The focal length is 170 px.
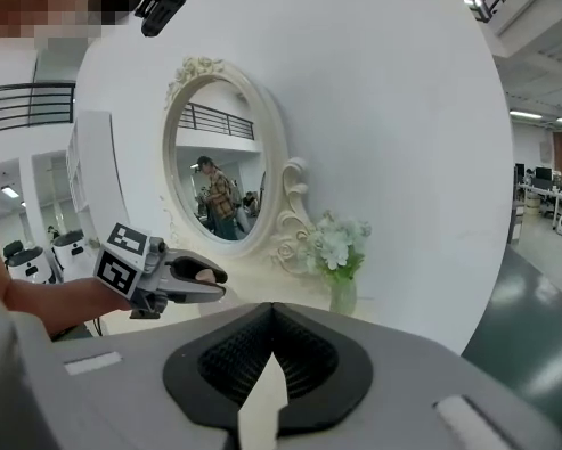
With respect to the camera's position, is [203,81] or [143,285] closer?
[143,285]

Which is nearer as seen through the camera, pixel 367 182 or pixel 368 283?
pixel 367 182

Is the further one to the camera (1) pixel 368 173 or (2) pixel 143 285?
(1) pixel 368 173

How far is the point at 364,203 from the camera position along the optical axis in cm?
40.6

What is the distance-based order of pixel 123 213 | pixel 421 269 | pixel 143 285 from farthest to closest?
pixel 123 213 → pixel 421 269 → pixel 143 285

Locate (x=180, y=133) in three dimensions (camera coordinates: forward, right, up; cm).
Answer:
(55.9, -39.3, 35.5)

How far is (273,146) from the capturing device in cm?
42.0

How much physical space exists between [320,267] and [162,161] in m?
0.701

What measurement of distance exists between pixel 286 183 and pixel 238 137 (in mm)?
218

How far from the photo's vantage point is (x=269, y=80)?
0.378 meters

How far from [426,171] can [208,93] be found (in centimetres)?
68.0

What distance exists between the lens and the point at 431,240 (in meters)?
0.369

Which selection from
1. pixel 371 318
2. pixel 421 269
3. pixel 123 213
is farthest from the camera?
pixel 123 213

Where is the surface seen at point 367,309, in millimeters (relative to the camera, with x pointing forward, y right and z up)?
(482, 270, -265)

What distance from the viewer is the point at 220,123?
0.482 meters

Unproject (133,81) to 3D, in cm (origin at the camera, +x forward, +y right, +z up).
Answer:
(58.3, -82.2, 79.5)

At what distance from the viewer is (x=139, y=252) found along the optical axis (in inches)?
7.60

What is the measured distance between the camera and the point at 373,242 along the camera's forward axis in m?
0.423

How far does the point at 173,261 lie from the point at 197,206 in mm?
438

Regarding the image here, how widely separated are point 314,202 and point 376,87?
12.96 inches

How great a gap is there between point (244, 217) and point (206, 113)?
1.260 feet

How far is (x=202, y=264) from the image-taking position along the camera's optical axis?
0.284 meters

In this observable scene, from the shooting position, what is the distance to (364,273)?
45.9cm
